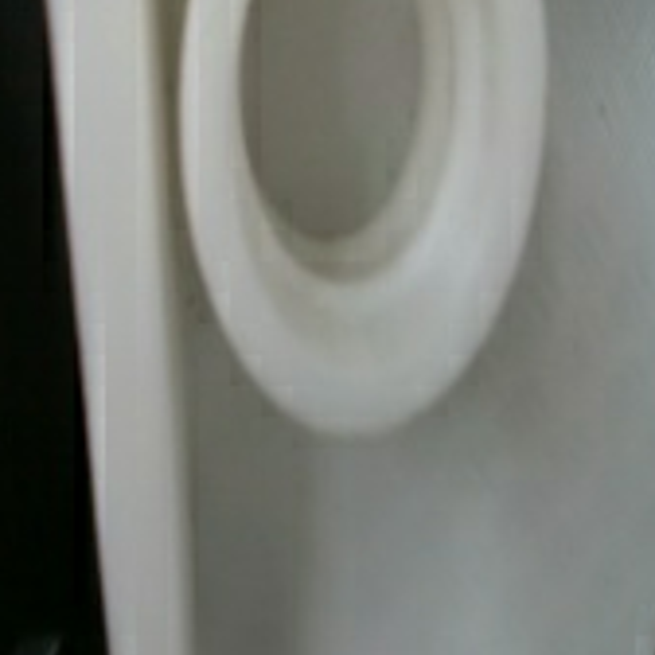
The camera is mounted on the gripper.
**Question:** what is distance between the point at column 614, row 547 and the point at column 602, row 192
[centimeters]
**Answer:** 3.8 cm.

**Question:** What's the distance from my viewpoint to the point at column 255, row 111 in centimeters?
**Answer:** 8.3 cm.

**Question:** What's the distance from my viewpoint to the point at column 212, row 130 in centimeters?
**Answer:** 7.3 cm.

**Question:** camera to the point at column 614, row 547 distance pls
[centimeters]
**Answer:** 10.8 cm.

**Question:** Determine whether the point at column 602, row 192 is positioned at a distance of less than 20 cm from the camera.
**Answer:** Yes.

